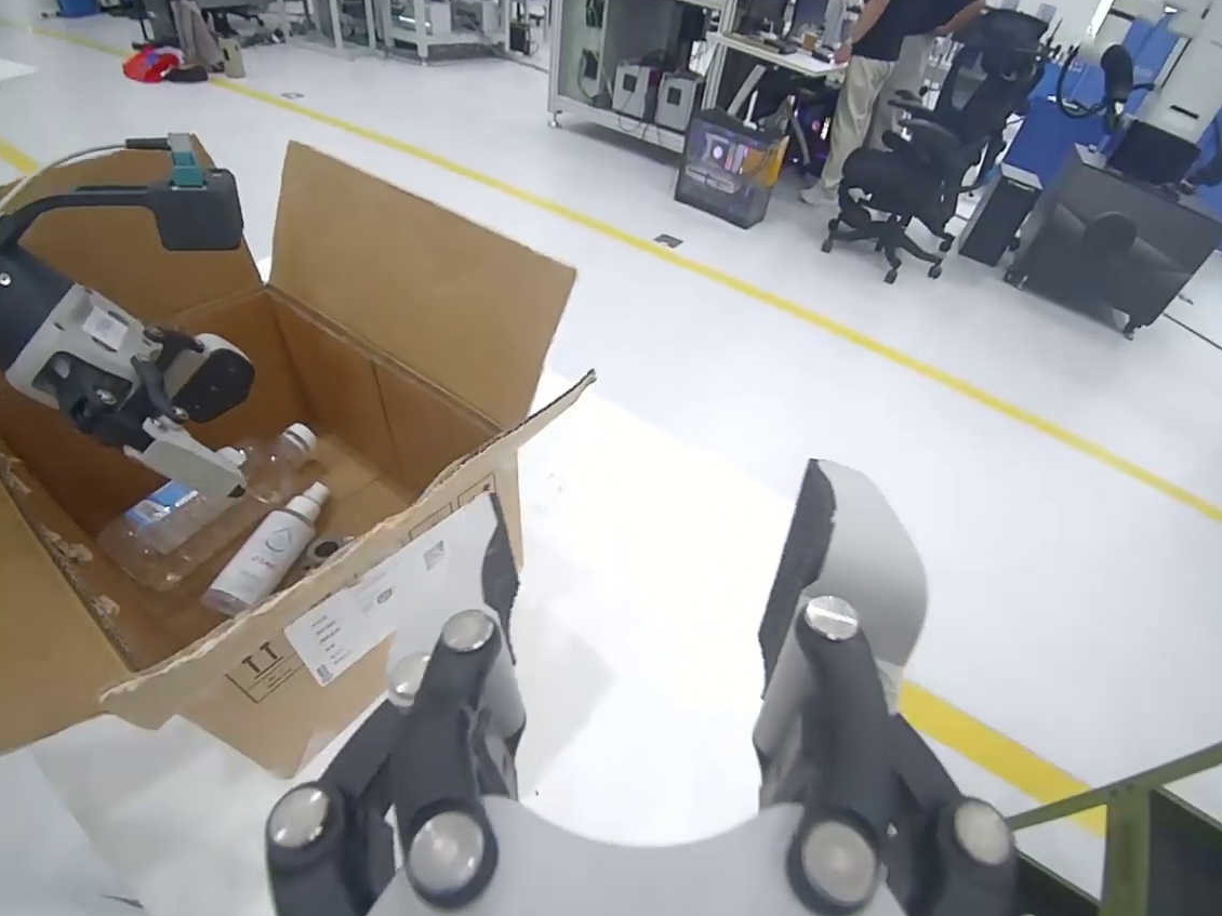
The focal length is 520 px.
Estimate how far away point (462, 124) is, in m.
3.064
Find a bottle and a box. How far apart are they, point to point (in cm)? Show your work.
Bottle: pixel (277, 544), depth ~ 42.1 cm
Box: pixel (393, 330), depth ~ 41.0 cm
Offset across the image ~ 19.9 cm
Depth offset = 42.1 - 41.0 = 1.1 cm
Straight-line distance = sqrt(offset across the image**2 + depth offset**2) = sqrt(19.9**2 + 1.1**2) = 19.9 cm
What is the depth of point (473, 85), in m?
3.667
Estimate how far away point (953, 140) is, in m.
2.174
